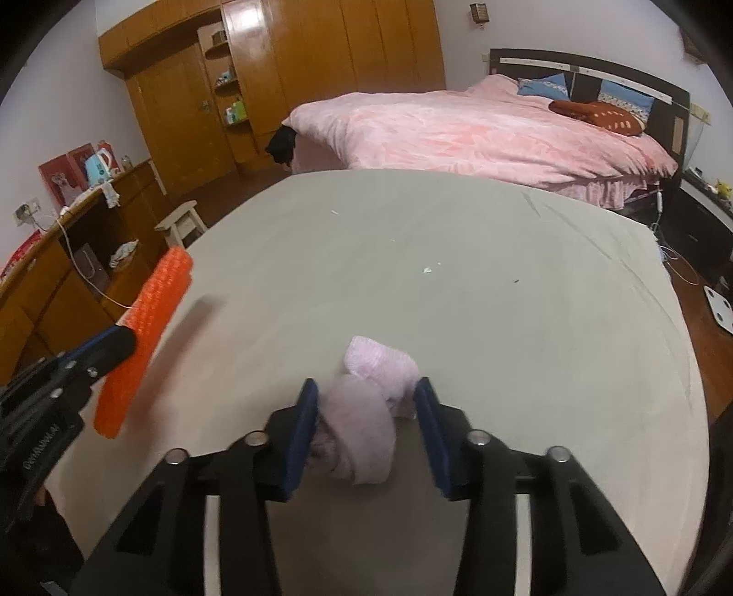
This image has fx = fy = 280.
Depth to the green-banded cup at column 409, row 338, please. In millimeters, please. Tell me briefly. This photo doesn't show any green-banded cup.
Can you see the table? Yes.
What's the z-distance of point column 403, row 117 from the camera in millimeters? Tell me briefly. I'd estimate 527 millimetres.
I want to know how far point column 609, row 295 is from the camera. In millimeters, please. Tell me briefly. Roughly 158 millimetres from the viewpoint.
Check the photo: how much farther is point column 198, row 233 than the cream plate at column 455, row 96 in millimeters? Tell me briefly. This image doesn't seem to have a cream plate in it.
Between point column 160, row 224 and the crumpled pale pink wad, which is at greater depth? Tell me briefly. Point column 160, row 224, it's more distant.
